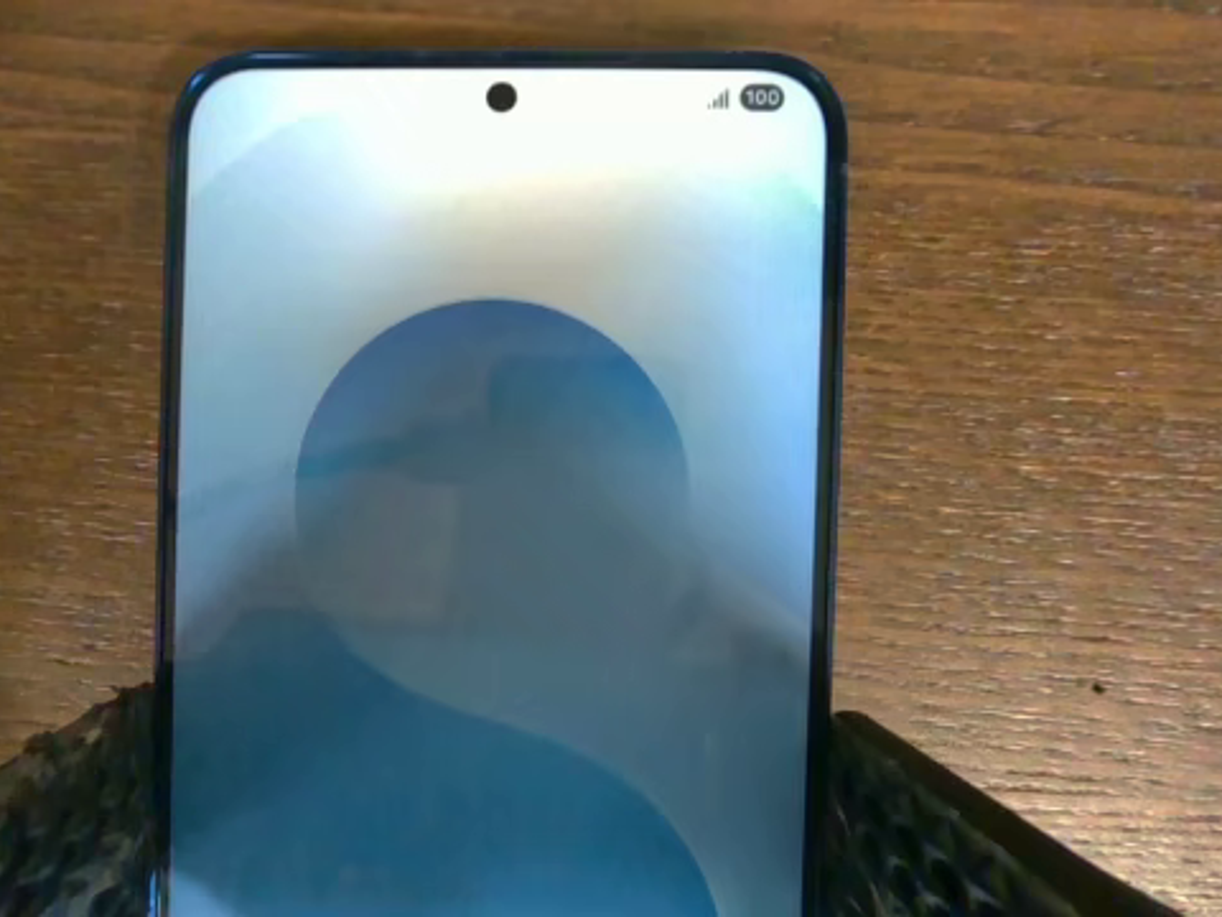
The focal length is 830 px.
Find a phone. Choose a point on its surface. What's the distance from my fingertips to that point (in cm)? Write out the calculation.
Where the fingertips would meet: pixel (495, 753), depth ≈ 9.5 cm
Phone: pixel (497, 548), depth ≈ 8.9 cm
Ahead = object depth - fingertip depth = 8.9 - 9.5 = -0.6 cm
Right of the fingertips ≈ 0.0 cm
Down from the fingertips ≈ -2.4 cm
Straight-line distance = √(ahead² + right² + down²) = √((-0.6)² + 0.0² + (-2.4)²) = 2.5 cm
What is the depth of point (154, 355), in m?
0.10
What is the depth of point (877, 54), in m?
0.10
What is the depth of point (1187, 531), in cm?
9.8
